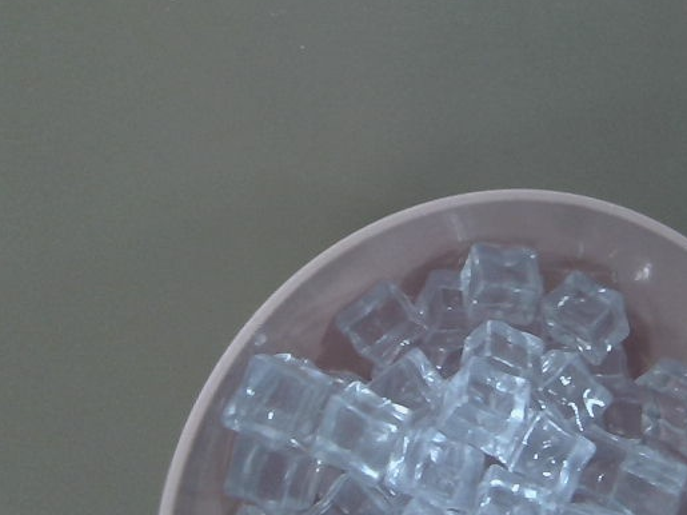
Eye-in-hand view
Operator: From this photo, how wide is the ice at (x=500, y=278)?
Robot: 2.9 cm.
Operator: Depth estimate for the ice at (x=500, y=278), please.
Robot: 21.8 cm.
